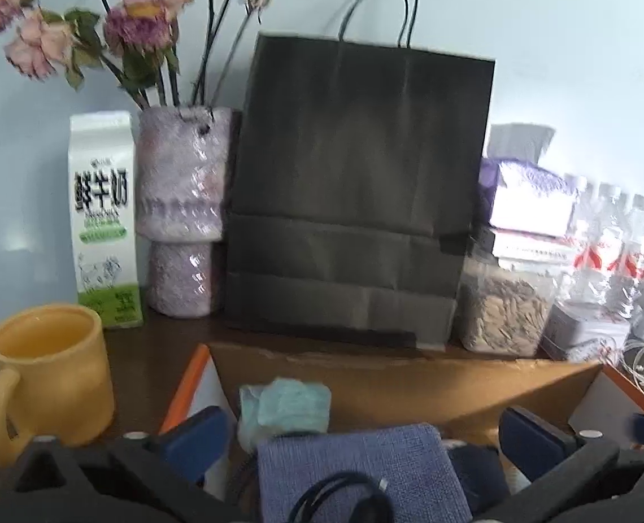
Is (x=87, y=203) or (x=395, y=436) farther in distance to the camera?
(x=87, y=203)

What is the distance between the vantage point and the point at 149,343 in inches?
16.25

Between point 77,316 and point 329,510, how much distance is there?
9.74 inches

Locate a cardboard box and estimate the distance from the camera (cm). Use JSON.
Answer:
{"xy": [407, 381], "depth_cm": 29.0}

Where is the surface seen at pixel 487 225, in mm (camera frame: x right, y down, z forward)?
(166, -39, 403)

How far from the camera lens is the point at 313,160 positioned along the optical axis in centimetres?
43.4

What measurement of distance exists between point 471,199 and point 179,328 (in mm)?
346

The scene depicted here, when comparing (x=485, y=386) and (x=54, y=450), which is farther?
(x=485, y=386)

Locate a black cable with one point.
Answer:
(344, 501)

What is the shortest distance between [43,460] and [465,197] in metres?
0.418

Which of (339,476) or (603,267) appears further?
(603,267)

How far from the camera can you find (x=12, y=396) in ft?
0.689

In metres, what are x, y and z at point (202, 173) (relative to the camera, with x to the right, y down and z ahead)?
(-0.128, -0.096, 0.434)

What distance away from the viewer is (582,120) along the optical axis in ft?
1.587

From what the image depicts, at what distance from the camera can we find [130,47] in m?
0.388

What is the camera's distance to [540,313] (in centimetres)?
43.9

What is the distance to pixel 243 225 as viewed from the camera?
0.450m

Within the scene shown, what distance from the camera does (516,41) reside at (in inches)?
18.31

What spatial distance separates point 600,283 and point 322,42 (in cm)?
47.5
